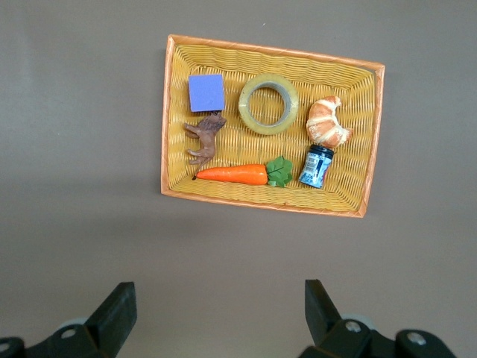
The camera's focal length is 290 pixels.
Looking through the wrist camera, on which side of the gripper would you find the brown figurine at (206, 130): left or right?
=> left
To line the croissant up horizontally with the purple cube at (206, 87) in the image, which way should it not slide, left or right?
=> right
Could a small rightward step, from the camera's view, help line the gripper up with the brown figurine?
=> no
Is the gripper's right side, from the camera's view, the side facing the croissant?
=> yes
